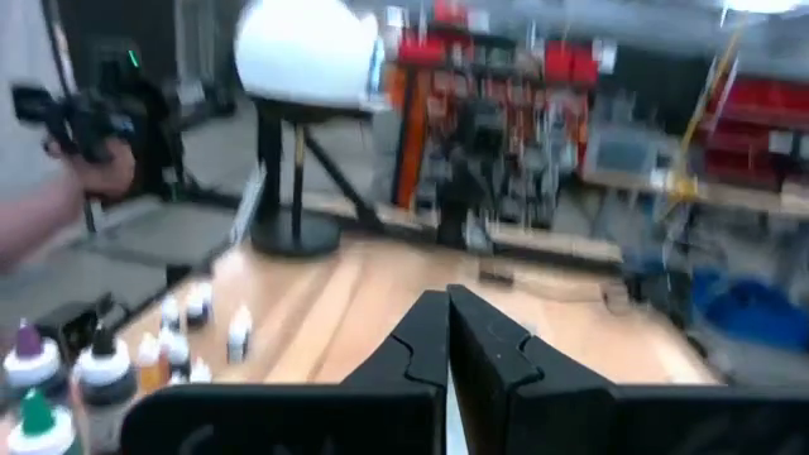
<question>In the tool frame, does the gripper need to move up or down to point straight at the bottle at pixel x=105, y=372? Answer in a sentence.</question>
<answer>For pointing at the bottle at pixel x=105, y=372, the required vertical shift in gripper coordinates is down.</answer>
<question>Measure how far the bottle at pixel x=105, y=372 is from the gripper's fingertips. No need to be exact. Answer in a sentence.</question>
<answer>The gap from the gripper tips to the bottle at pixel x=105, y=372 is around 297 mm.</answer>
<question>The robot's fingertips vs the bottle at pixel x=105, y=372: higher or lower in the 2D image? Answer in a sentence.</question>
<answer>In the 2D image, the robot's fingertips appear higher than the bottle at pixel x=105, y=372.</answer>
